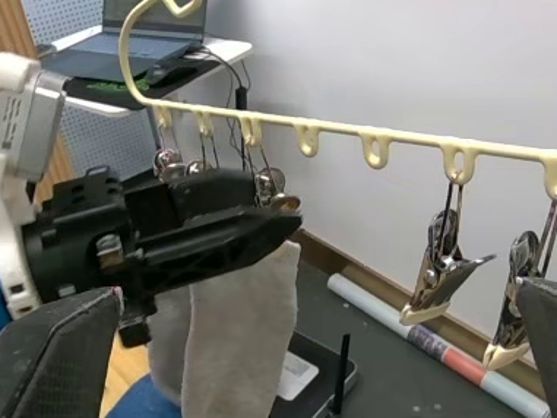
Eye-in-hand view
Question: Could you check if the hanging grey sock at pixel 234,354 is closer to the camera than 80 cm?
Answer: Yes.

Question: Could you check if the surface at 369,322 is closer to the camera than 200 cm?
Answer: Yes.

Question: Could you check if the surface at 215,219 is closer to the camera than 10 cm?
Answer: No.

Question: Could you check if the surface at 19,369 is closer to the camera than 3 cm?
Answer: No.

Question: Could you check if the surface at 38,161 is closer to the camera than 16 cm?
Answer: No.

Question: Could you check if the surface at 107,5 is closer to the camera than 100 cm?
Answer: No.

